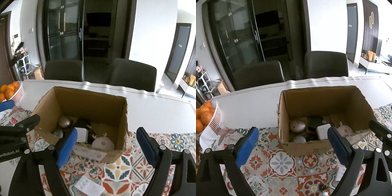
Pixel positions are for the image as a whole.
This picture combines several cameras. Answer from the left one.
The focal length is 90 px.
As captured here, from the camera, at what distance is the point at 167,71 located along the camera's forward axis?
9.185ft

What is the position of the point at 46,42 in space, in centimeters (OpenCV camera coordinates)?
(-97.2, -102.0, 129.7)

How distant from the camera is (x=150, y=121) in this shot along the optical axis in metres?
0.36

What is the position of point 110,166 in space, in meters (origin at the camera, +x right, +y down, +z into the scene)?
(0.033, 0.212, 0.231)

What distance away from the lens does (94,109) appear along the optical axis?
0.30m

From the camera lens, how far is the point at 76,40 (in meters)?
1.25

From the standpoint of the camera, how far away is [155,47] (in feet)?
3.19

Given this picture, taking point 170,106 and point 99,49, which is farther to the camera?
point 99,49

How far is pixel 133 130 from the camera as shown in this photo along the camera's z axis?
0.33 m

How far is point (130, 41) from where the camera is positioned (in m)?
1.02

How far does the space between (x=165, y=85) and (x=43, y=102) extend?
9.131ft

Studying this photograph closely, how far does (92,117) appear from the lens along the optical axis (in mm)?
330

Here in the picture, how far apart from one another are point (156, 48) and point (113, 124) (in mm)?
1277

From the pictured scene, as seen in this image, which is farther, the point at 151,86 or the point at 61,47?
the point at 61,47

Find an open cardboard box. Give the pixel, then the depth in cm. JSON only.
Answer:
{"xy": [90, 99], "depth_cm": 27.5}

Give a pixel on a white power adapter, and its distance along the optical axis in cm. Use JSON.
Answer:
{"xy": [82, 134], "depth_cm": 25.5}

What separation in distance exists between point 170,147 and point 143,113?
0.21 m

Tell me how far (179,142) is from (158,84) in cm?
134.5
